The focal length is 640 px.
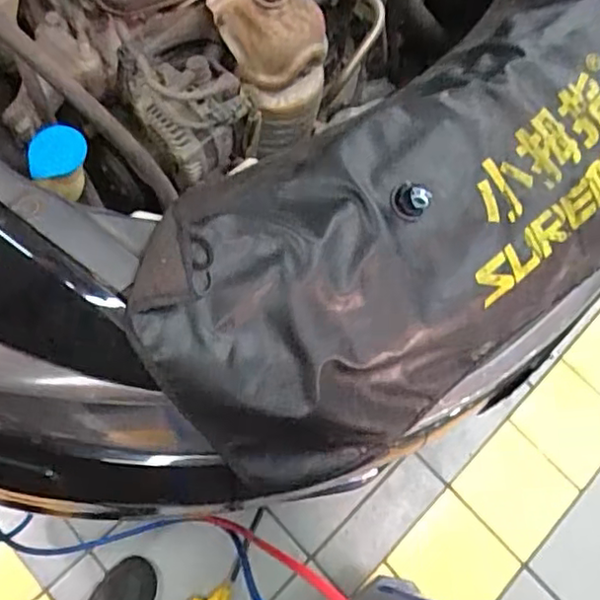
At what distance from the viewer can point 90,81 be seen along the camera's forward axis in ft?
2.604

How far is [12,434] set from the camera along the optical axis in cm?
68.8

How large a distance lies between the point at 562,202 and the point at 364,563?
895mm

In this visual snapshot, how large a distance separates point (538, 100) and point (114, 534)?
1037 mm

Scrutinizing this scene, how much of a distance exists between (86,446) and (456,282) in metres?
0.453

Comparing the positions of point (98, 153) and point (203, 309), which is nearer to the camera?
point (203, 309)

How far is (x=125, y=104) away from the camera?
85.1 centimetres

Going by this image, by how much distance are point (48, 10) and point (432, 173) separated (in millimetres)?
546

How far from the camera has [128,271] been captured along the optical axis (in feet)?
1.986

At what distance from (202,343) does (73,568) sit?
85.6cm

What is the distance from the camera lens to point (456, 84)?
77.9 cm

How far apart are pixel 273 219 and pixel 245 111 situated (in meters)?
0.221

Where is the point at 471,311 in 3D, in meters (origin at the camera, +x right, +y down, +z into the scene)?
(0.193, 0.010, 0.749)

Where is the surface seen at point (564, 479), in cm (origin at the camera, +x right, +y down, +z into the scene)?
(58.6, 39.3, 152.3)

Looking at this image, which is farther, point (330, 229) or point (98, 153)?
point (98, 153)

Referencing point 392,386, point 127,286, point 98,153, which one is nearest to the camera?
point 127,286

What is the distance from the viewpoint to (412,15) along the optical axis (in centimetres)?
115.5

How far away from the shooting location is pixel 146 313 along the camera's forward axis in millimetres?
588

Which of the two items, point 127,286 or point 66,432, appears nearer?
point 127,286

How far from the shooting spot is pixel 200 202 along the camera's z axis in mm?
672

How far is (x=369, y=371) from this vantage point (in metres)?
0.723

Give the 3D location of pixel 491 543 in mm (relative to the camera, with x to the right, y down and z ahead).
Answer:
(403, 512, 1452)

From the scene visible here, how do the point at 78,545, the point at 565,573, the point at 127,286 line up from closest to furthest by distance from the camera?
the point at 127,286
the point at 78,545
the point at 565,573
